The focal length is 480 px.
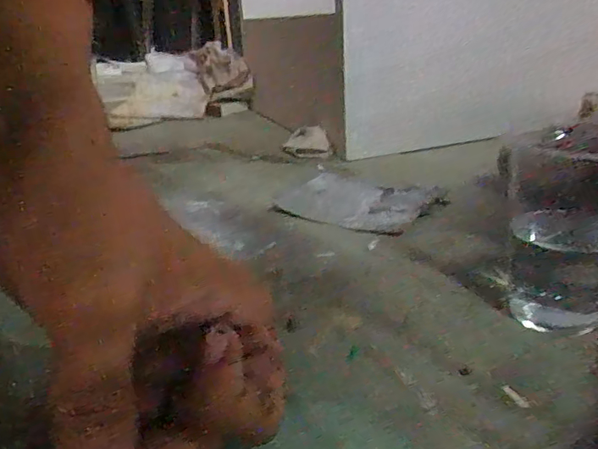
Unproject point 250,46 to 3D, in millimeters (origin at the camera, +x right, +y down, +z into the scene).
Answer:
(-85, -311, 842)

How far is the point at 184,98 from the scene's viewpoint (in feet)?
2.83

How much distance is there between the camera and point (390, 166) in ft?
1.69

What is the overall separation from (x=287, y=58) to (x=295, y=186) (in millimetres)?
379

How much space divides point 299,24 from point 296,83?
0.09 metres

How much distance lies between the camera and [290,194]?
0.43 metres

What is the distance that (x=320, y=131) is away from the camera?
0.57m

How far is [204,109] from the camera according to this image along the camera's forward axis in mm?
834

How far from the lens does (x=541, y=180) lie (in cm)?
20.9

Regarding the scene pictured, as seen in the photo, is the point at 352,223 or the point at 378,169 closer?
the point at 352,223

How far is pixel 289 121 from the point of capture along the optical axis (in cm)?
72.7

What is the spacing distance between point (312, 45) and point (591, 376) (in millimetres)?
576

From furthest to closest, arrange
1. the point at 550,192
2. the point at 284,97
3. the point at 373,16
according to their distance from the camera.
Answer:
the point at 284,97
the point at 373,16
the point at 550,192

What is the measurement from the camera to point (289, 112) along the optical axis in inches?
28.57

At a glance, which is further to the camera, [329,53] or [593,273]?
[329,53]

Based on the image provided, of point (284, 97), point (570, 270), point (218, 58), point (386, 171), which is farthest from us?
point (218, 58)

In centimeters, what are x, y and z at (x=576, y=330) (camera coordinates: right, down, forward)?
(13.2, 5.1, 23.0)

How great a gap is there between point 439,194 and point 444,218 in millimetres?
47

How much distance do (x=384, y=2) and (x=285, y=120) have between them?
8.99 inches

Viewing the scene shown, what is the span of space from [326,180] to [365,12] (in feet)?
0.90

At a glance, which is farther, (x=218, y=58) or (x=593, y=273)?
(x=218, y=58)

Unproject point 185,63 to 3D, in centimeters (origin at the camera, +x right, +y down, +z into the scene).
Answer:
(-20.7, -29.5, 88.4)

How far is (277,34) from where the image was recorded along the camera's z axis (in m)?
0.77
